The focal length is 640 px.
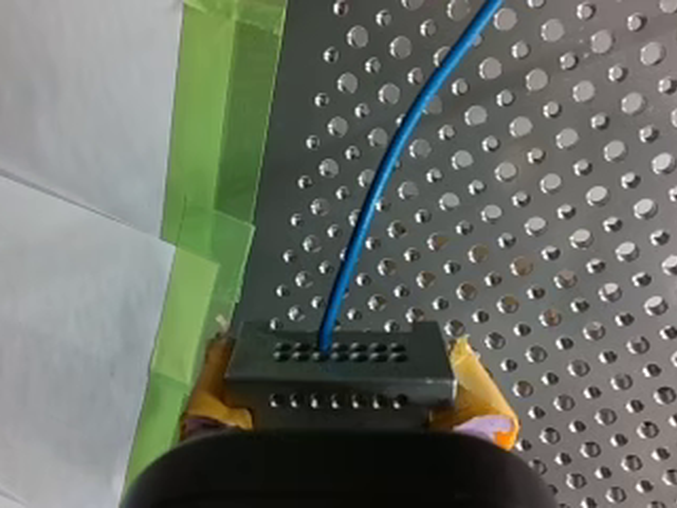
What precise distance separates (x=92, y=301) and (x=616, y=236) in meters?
0.284

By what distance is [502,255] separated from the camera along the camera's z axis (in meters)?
0.299

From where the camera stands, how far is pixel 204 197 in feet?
1.081

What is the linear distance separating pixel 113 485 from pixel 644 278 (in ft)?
1.111

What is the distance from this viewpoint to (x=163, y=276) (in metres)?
0.351

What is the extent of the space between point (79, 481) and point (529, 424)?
295 mm

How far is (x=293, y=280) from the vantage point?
13.01 inches

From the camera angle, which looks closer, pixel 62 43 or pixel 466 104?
pixel 466 104

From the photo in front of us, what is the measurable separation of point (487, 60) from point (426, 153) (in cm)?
4.7

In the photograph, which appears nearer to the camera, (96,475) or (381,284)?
(381,284)

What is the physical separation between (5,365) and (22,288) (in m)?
0.063

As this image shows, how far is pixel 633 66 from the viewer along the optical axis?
10.35 inches

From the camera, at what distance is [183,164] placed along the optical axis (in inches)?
12.89

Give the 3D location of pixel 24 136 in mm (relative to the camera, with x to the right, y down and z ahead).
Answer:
(-173, -64, 352)

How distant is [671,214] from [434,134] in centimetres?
10.6

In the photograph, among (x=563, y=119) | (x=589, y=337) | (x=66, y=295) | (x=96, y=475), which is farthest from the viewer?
(x=96, y=475)

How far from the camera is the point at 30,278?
38.3 cm

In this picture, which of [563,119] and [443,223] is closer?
[563,119]

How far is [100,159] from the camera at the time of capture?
341 millimetres

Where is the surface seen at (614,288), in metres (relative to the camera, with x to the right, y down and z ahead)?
(0.126, 0.016, 0.293)

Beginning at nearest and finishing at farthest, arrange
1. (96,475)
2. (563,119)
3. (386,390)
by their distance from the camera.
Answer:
1. (386,390)
2. (563,119)
3. (96,475)

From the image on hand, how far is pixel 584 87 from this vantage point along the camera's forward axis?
269 mm

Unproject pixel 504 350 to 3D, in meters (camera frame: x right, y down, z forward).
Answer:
(0.081, 0.047, 0.312)
